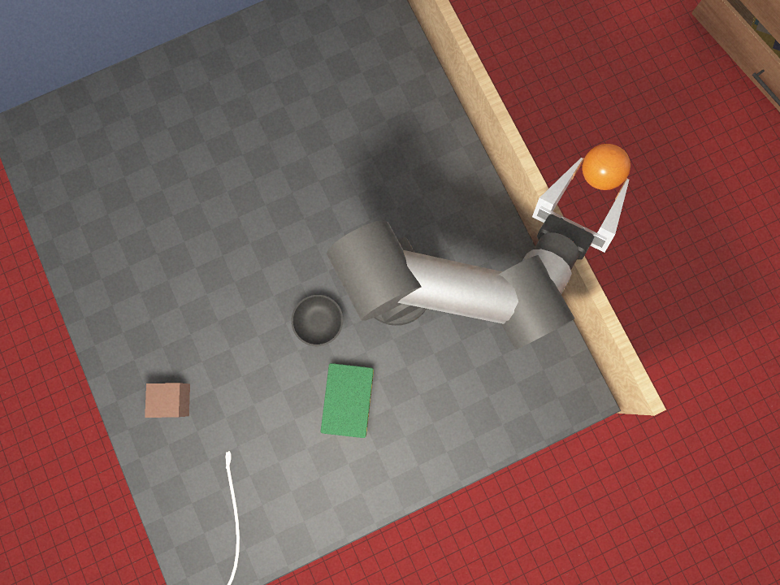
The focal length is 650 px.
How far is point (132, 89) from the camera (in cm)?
116.3
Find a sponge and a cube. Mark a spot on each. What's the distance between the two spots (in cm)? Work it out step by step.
Sponge: pixel (347, 400), depth ≈ 104.3 cm
Cube: pixel (167, 400), depth ≈ 102.1 cm
Offset across the image ≈ 28.1 cm
Depth offset = 104.3 − 102.1 = 2.2 cm
Distance = √(offset across the image² + depth offset²) = √(28.1² + 2.2²) = 28.2 cm
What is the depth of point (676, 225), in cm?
190.6
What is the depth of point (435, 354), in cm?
108.3
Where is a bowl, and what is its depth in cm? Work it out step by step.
Pixel: (317, 320)
Opposite edges: (292, 320), (342, 320)
Size in the image = 342 − 292 = 50 px
Real size ≈ 8.3 cm
Depth = focal length × real size / size in the image = 650 × 8.3 / 50 = 107.9 cm
